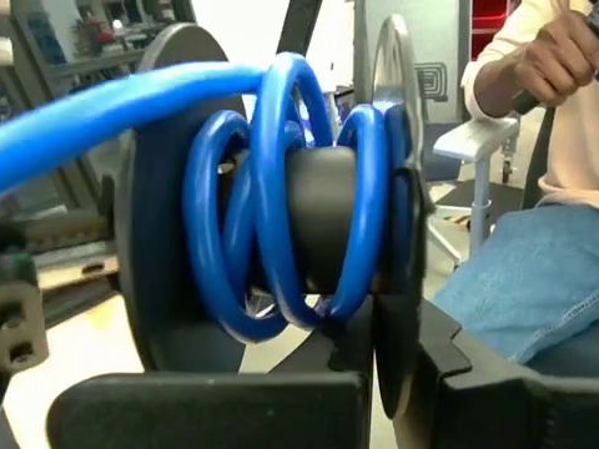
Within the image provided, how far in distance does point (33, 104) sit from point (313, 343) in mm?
451

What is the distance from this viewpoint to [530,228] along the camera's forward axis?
656 millimetres

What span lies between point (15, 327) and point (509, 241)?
0.694 metres

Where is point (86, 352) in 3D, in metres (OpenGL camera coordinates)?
(-0.227, -0.137, -0.445)

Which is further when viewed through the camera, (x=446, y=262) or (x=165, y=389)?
(x=446, y=262)

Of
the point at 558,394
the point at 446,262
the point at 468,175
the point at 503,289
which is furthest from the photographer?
the point at 468,175

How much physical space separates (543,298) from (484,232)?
0.336m

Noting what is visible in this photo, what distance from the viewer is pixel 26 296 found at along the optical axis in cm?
10.0

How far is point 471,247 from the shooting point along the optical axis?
927mm

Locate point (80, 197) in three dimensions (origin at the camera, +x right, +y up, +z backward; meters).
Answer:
(-0.238, 0.029, -0.455)

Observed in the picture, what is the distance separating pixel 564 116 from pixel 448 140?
22.0 centimetres

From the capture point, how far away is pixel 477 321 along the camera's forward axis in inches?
22.26

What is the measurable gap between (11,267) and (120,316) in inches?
17.05

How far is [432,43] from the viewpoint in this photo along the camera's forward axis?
165.6 centimetres

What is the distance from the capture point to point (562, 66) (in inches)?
15.56

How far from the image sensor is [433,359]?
6.2 cm

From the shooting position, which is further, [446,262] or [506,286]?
[446,262]

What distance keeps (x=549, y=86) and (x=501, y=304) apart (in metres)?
0.315

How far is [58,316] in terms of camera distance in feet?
1.627

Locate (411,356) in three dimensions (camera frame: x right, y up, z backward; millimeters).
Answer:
(19, -22, -67)

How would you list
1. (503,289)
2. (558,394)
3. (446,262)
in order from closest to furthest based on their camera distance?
(558,394), (503,289), (446,262)

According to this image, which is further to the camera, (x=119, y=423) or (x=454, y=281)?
(x=454, y=281)

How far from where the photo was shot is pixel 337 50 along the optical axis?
85.16 inches
